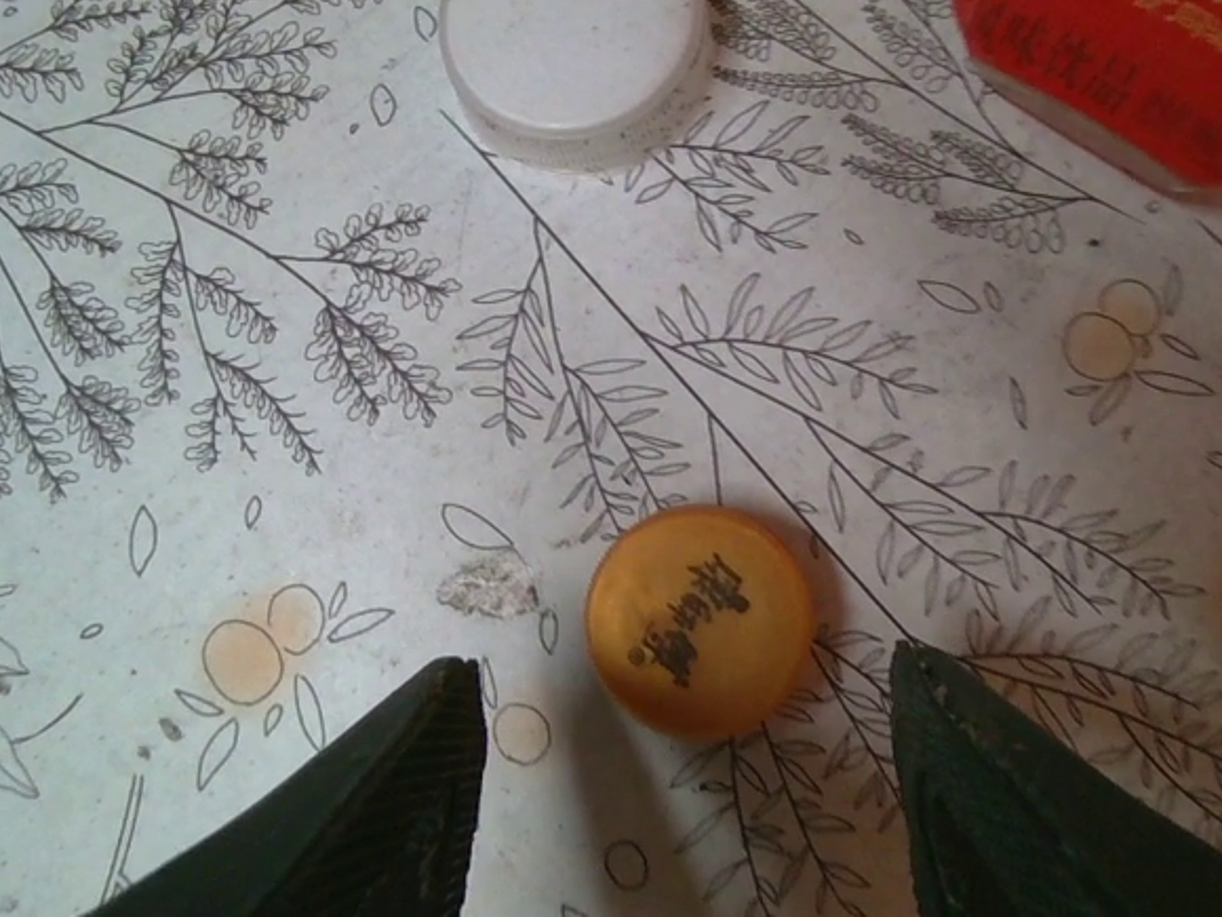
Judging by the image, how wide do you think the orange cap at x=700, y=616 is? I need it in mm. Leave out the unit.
29
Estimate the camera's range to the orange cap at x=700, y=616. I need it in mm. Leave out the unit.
102
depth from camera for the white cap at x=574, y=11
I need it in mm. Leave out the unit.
121
